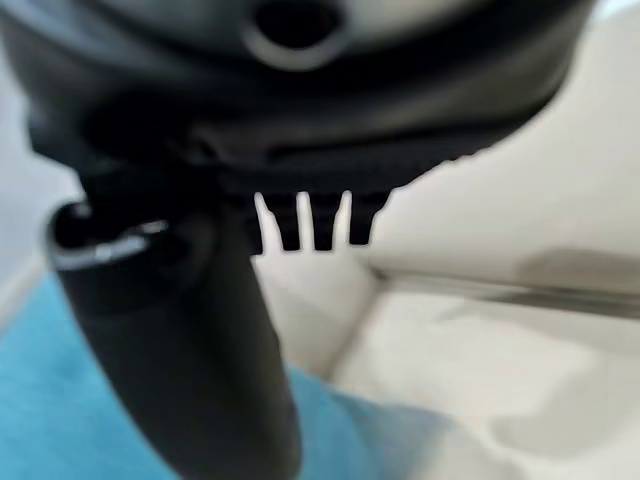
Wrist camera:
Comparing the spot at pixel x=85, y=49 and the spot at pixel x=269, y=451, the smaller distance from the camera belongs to the spot at pixel x=85, y=49.
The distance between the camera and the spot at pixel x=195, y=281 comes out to 61 mm.
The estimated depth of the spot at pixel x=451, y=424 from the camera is 281 mm.
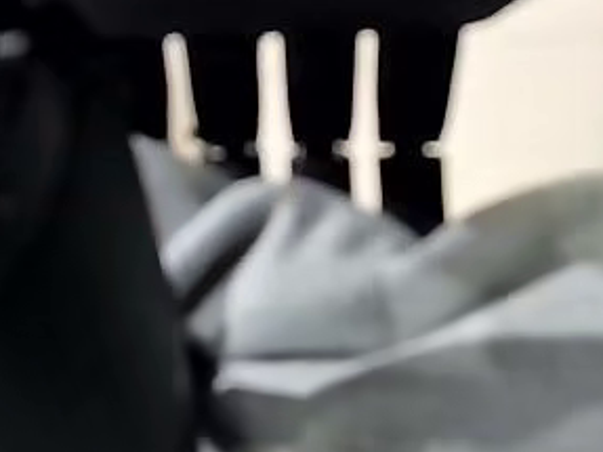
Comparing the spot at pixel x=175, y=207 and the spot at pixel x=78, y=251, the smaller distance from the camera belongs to the spot at pixel x=78, y=251.
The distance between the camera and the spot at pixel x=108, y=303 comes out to 67 mm.
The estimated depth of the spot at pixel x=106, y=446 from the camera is 73 mm.
